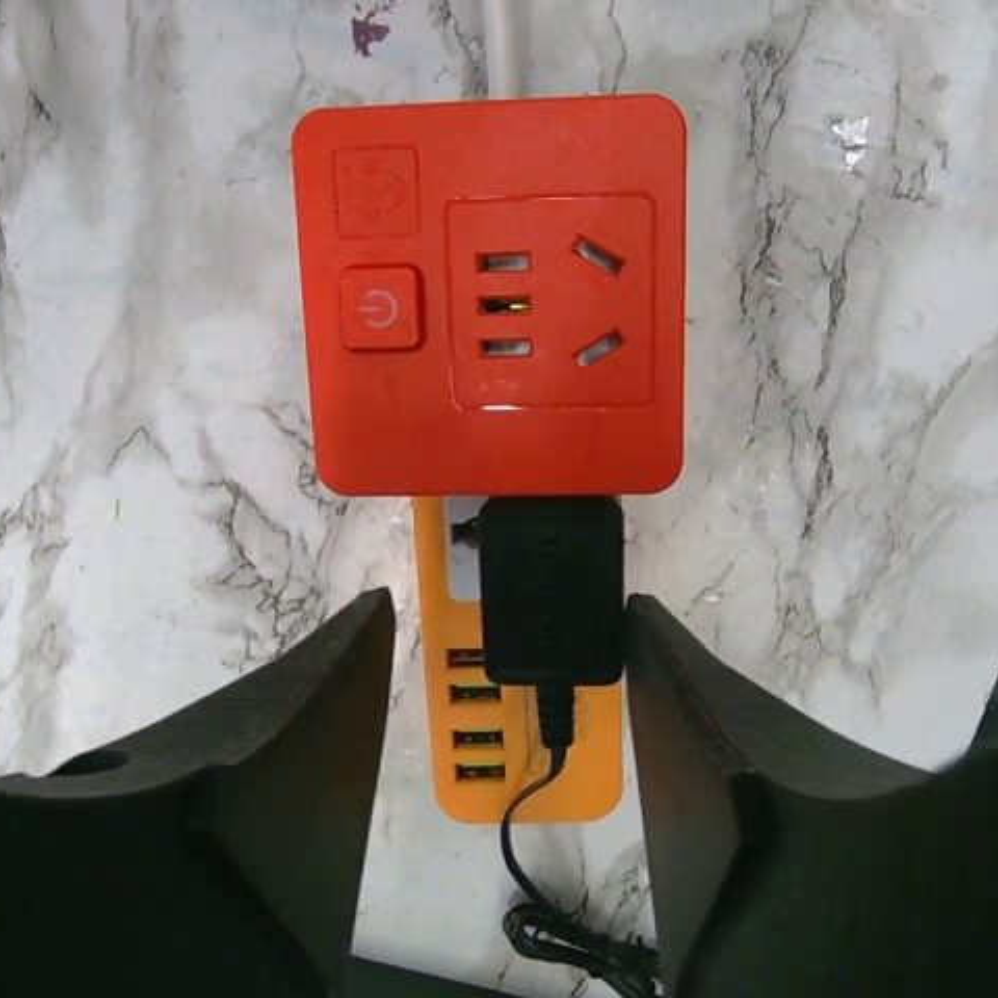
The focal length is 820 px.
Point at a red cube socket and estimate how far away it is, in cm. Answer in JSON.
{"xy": [493, 244], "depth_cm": 12.1}
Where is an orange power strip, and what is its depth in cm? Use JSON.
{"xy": [489, 753], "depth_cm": 18.5}
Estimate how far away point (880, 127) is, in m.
0.200
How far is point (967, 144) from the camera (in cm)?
20.1
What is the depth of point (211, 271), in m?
0.213
